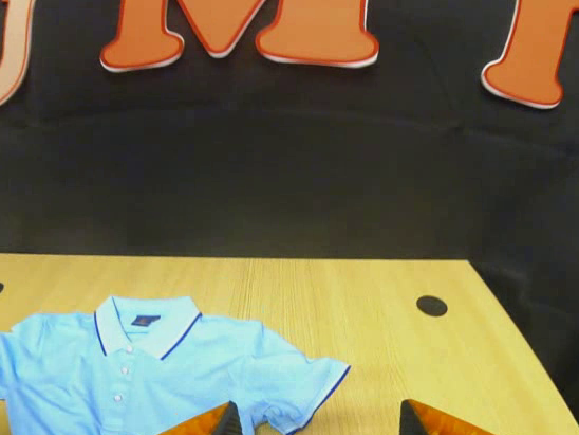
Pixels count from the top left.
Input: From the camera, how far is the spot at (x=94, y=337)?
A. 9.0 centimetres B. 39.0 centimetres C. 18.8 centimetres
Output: B
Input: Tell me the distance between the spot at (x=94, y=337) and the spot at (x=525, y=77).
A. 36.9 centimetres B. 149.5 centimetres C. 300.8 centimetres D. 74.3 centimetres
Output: D
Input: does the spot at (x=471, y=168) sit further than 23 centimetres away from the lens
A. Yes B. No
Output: A
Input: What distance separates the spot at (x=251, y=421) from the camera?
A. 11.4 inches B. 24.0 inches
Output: A
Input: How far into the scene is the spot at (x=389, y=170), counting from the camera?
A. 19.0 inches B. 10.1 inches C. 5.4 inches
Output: A
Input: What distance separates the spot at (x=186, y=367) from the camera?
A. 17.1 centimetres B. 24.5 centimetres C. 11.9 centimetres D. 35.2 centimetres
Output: D
